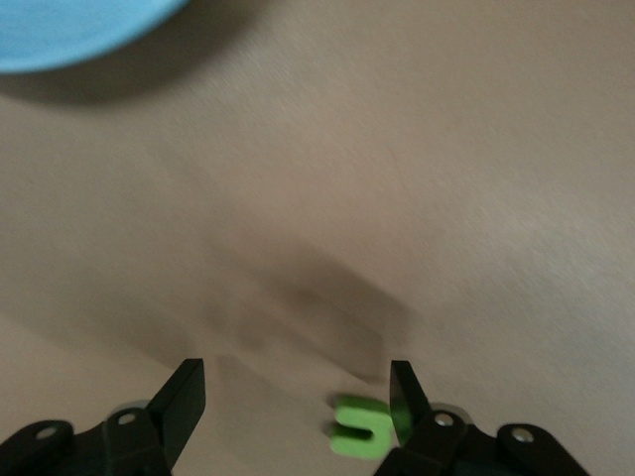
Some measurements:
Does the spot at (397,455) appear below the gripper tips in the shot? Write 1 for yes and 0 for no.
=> 1
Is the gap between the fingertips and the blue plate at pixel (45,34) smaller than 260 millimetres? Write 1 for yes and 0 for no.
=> 1
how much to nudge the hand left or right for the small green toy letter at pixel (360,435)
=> right: 28 millimetres
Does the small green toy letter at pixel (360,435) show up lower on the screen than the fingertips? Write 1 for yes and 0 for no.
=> 1
